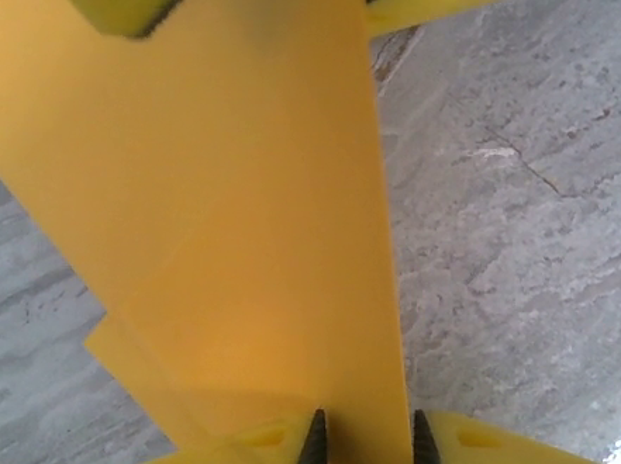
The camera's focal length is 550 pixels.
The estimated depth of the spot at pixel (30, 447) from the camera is 12.3 centimeters.
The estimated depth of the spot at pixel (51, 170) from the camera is 12.8 centimeters.
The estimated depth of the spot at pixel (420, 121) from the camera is 11.7 centimeters.
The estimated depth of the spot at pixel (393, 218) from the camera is 11.5 centimeters.
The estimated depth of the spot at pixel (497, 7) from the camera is 11.7 centimeters.
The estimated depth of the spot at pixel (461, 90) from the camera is 11.6 centimeters.
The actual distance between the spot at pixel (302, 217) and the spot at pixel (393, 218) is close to 1.9 centimeters.
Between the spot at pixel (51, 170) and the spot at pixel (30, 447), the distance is 6.0 centimeters.
